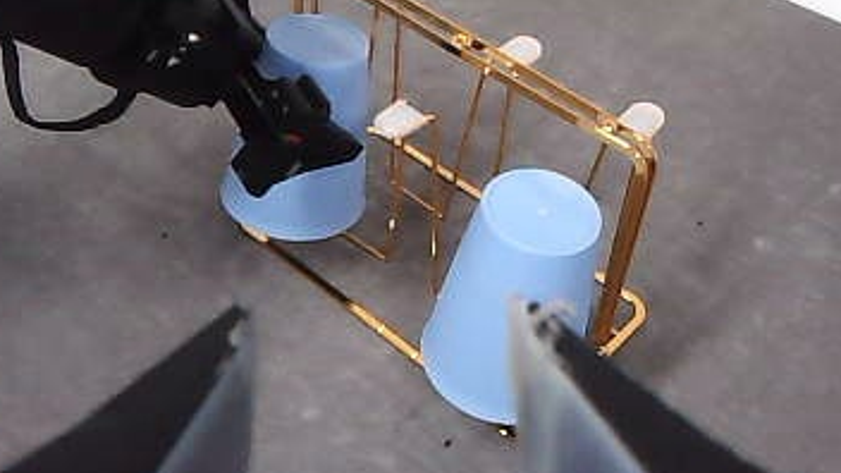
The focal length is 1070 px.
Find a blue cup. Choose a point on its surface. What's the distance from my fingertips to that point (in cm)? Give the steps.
Where the fingertips would meet: at (402, 330), depth ≈ 13.4 cm
Blue cup: at (531, 240), depth ≈ 47.1 cm
Forward = object depth − fingertip depth = 47.1 − 13.4 = 33.7 cm
Right of the fingertips ≈ 5.6 cm
Down from the fingertips ≈ 2.5 cm
Straight-line distance = √(forward² + right² + down²) = √(33.7² + 5.6² + 2.5²) = 34.3 cm
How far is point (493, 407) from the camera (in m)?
0.517
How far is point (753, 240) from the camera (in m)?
0.681
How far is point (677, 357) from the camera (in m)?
0.610
